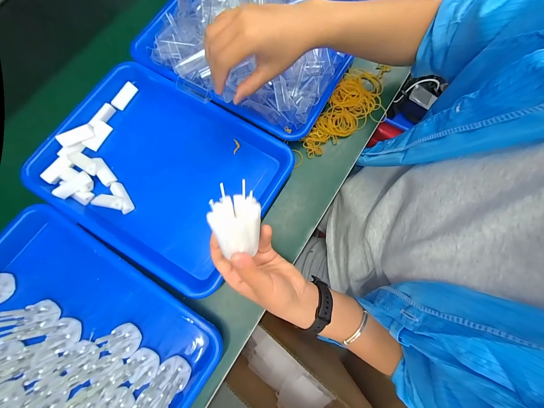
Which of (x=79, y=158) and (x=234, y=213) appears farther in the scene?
(x=79, y=158)

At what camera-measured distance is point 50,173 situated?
1.128 ft

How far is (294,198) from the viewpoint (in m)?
0.363

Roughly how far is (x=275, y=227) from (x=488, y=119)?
25.7 centimetres

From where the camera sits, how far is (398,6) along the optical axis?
299mm

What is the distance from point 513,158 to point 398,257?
0.457ft

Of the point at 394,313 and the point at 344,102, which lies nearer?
the point at 394,313

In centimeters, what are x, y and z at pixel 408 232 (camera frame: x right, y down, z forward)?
(15.9, 3.3, 27.4)

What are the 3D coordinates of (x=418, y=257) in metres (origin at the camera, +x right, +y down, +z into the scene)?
(0.152, 0.055, 0.244)

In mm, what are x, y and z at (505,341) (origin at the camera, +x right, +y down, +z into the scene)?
(150, 88, 152)

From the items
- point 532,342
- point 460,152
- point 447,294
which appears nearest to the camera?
point 532,342

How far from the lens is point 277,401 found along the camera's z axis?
709mm

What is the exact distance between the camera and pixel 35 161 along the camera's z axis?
33.8 centimetres

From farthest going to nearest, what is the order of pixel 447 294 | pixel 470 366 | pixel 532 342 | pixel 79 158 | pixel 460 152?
pixel 79 158 > pixel 460 152 > pixel 447 294 > pixel 470 366 > pixel 532 342

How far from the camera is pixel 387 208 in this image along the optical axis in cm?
34.0

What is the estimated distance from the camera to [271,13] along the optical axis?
253mm

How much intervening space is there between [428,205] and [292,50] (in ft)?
0.760

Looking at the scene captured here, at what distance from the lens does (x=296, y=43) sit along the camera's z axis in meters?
0.271

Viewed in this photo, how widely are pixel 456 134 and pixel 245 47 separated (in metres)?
0.226

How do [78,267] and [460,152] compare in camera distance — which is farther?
[78,267]

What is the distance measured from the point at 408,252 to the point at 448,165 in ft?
0.330

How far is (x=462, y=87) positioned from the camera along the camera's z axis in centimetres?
26.0

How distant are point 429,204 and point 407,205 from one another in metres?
0.034
